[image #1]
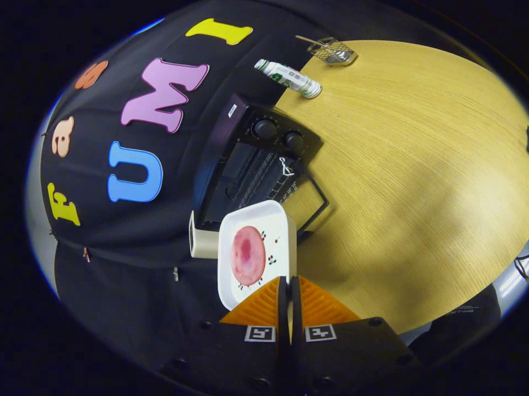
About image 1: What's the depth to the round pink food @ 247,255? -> 20.8 centimeters
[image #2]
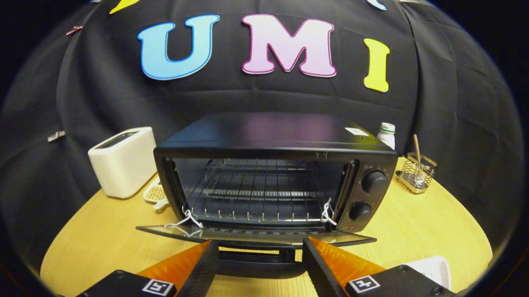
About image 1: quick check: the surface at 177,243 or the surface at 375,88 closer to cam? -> the surface at 375,88
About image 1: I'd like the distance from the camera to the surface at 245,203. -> 45.6 centimeters
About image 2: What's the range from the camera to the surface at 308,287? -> 17.7 centimeters
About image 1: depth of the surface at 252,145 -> 31.9 centimeters
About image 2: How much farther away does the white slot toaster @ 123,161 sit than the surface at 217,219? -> 9.6 centimeters
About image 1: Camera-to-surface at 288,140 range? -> 32.1 centimeters
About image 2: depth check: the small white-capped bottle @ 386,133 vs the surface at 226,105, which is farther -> the surface at 226,105
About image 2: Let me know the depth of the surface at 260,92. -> 64.9 centimeters
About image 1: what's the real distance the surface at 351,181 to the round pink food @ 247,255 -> 22.6 centimeters
